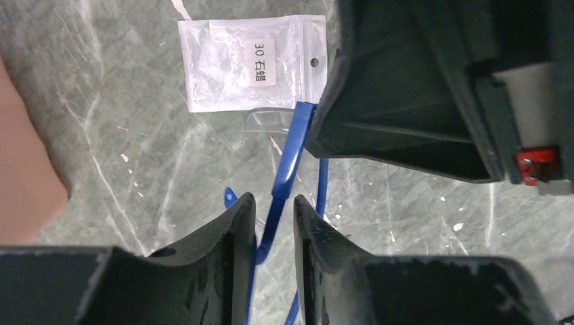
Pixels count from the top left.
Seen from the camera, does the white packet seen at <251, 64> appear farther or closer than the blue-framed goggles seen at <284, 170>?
Farther
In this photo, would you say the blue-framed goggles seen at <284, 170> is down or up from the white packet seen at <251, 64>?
Down
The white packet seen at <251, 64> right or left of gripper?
Left
